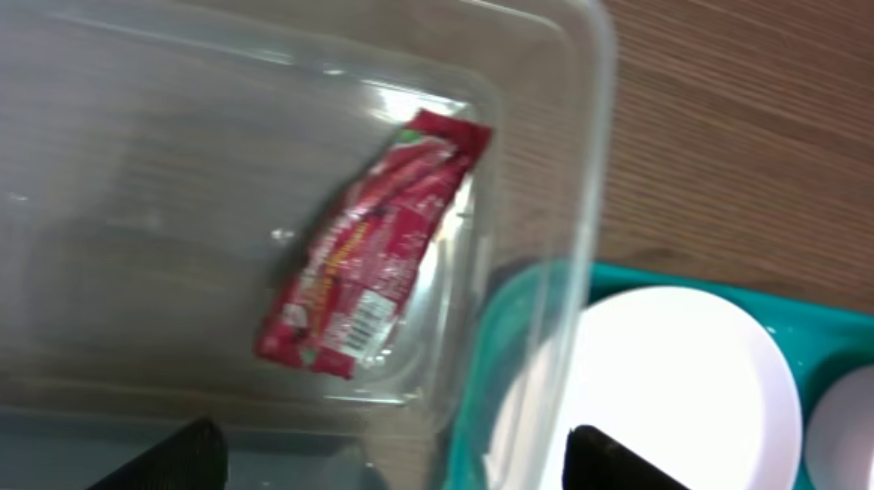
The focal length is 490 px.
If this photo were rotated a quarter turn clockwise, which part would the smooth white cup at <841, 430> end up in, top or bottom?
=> bottom
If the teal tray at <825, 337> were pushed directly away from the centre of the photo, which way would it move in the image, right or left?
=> right
